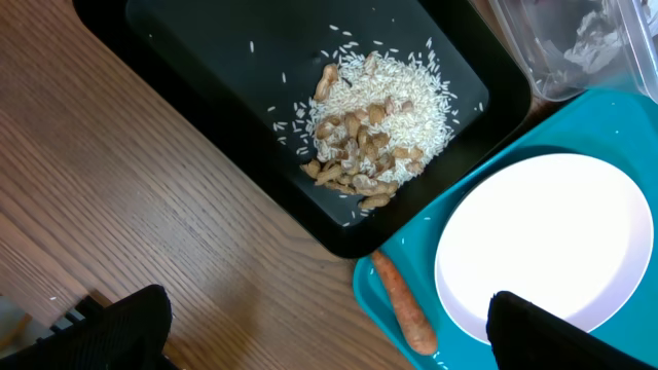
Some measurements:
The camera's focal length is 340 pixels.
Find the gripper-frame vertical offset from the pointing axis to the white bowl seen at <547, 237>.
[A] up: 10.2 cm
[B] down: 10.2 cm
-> B
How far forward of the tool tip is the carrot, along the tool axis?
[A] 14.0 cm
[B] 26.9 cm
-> A
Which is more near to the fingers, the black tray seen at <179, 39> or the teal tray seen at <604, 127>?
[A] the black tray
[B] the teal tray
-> A
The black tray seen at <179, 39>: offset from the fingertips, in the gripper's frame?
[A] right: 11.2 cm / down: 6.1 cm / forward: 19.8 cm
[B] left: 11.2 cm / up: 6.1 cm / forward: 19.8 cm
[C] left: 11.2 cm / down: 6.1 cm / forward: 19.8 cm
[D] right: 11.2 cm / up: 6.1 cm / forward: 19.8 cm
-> B
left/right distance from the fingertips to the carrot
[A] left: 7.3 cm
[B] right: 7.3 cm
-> B
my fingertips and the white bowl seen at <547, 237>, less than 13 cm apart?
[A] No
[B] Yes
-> A
